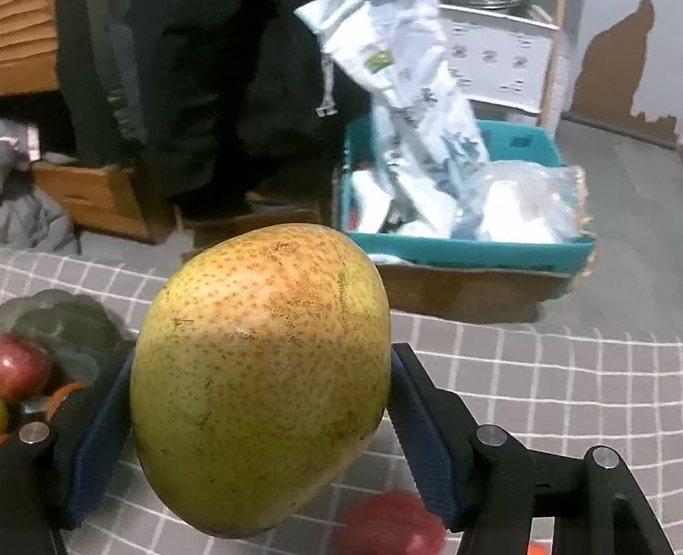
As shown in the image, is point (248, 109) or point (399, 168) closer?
point (399, 168)

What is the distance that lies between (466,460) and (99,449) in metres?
0.072

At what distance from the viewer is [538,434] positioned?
341 millimetres

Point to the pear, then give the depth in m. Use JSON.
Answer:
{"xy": [261, 382], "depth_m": 0.076}

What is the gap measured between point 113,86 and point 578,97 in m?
1.581

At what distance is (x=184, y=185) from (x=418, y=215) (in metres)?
0.345

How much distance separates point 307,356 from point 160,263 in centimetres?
94.3

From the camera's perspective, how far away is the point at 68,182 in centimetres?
83.2

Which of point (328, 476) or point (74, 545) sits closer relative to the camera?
point (328, 476)

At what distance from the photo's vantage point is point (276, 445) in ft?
0.253

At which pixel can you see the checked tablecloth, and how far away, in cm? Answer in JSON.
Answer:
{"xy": [592, 382], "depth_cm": 36.0}

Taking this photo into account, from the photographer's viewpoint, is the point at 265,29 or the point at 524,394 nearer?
the point at 524,394

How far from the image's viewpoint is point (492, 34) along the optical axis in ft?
1.898

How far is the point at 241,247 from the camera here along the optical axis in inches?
3.69

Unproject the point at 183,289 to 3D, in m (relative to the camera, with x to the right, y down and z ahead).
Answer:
(-0.033, 0.003, 0.086)

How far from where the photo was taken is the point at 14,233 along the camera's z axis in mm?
754

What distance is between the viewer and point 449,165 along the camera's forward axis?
53.1 centimetres

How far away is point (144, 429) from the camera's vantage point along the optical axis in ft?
0.261

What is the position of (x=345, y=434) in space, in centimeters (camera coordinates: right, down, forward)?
(0.2, 3.3, 8.6)
